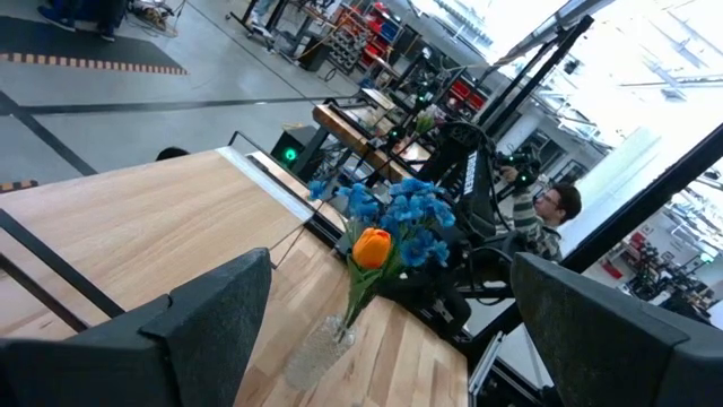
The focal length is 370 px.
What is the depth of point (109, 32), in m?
2.932
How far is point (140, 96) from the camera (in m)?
2.618
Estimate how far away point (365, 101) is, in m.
2.359
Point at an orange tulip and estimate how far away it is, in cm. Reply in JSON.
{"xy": [373, 247], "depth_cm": 37.5}
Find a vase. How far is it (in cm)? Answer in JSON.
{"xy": [328, 344], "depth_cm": 50.8}
